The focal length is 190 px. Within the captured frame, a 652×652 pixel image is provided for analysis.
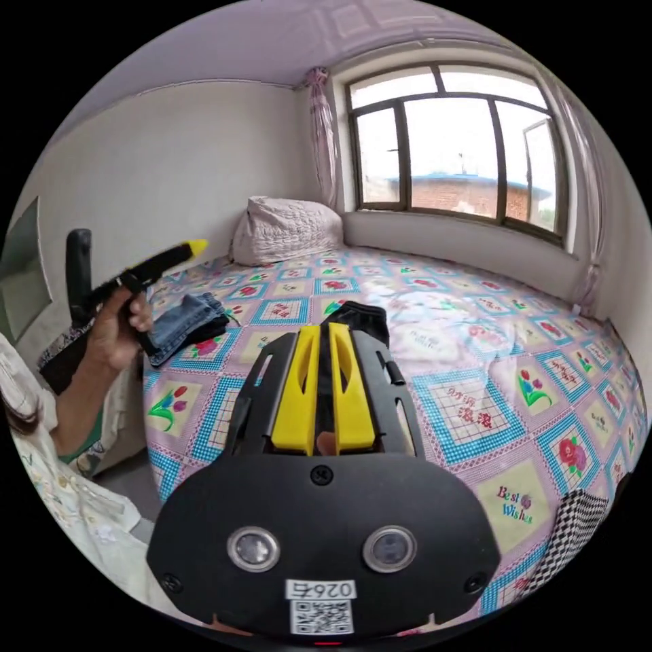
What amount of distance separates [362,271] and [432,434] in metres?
1.098

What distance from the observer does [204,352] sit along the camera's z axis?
0.657 m

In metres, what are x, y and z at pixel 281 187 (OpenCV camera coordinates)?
(-0.473, -1.576, 1.694)

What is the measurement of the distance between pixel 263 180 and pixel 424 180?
162.0cm

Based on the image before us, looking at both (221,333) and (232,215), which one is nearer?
(221,333)

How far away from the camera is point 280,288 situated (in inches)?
43.01

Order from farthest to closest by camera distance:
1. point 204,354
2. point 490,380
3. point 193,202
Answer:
point 193,202 > point 204,354 > point 490,380

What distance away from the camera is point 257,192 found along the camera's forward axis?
5.197ft

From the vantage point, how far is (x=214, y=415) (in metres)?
0.444

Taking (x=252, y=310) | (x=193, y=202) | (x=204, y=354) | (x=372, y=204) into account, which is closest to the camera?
(x=204, y=354)

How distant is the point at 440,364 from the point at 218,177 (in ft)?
7.304

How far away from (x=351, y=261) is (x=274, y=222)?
29.14 inches

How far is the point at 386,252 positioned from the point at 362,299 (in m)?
1.082

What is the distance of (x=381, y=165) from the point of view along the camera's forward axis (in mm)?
1493

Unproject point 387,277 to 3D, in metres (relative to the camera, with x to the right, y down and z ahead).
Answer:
(0.394, -0.352, 1.138)

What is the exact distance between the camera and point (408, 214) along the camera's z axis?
147.3 centimetres

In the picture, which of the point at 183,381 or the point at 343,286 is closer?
the point at 183,381

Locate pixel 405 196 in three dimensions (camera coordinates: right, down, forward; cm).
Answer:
(80.4, -135.7, 151.9)

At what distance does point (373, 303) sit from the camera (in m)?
0.872

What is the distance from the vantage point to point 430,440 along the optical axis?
36.1 centimetres

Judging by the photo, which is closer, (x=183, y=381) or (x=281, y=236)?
(x=183, y=381)

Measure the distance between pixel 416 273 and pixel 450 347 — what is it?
30.68 inches

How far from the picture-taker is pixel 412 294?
934 mm
